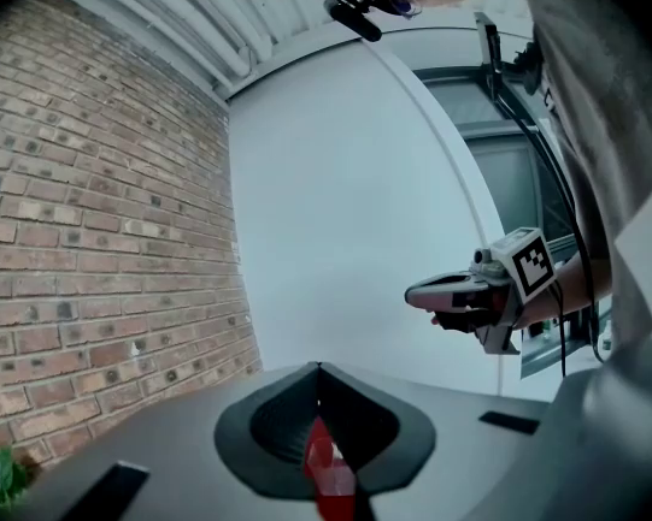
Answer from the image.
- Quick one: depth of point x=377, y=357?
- 65.6 centimetres
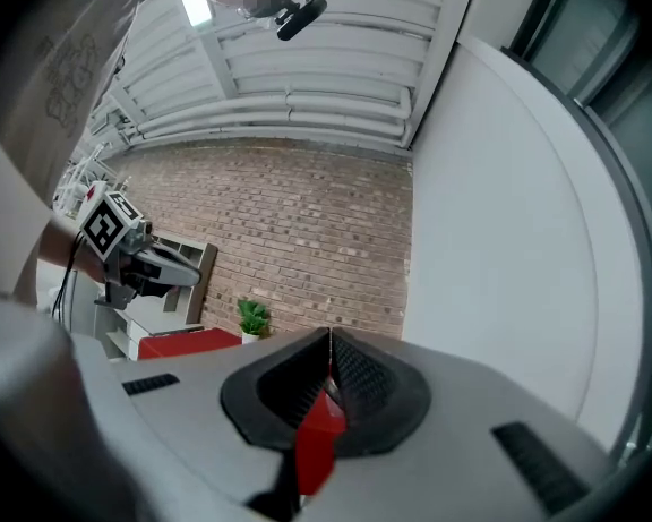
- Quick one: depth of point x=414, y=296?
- 101.5 centimetres
